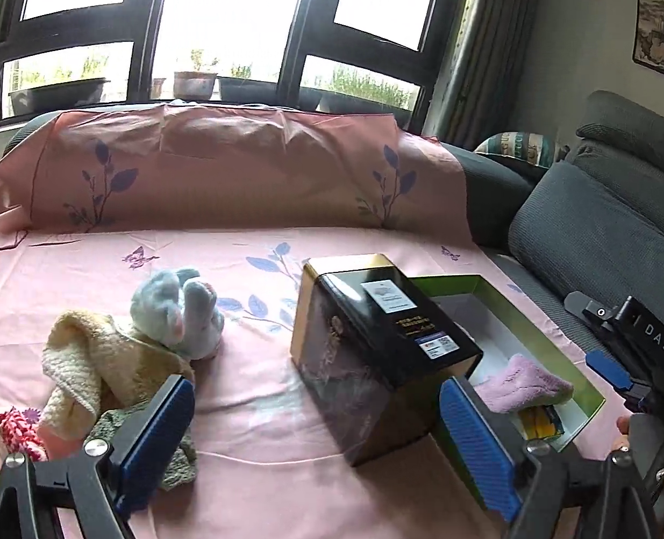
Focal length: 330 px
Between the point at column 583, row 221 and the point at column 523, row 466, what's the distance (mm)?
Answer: 894 millimetres or so.
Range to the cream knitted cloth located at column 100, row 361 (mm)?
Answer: 230 millimetres.
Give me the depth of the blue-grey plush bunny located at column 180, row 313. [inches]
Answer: It's about 9.9 inches away.
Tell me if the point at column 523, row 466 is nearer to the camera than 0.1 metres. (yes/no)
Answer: yes
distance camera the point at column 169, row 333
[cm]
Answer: That's 24.8 centimetres.
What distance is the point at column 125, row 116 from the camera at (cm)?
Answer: Estimated at 51.2 centimetres.
